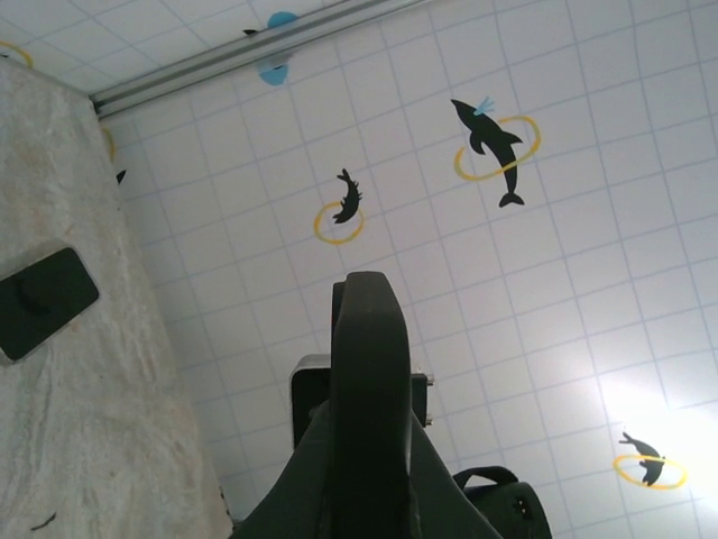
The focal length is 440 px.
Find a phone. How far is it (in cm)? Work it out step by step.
Location: (48, 292)
Edges: (21, 271), (57, 331)
Apparent size = sqrt((57 - 21)^2 + (331 - 271)^2) = 70 px
Physical size: about 6.8 cm
Depth = focal length * physical size / apparent size = 440 * 6.8 / 70 = 42.7 cm
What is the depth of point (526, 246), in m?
0.68
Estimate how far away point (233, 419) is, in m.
0.74
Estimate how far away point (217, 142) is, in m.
0.70
